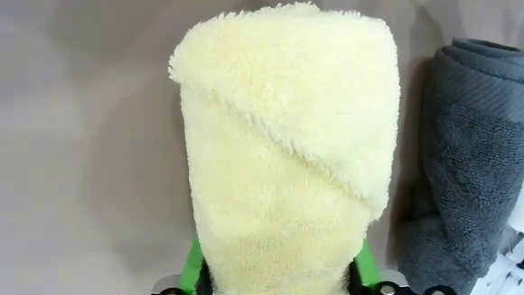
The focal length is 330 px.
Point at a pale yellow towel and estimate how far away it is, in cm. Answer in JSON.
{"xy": [284, 163], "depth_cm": 9.2}
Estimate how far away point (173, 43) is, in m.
0.129
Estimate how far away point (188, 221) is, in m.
0.159
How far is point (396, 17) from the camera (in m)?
0.180
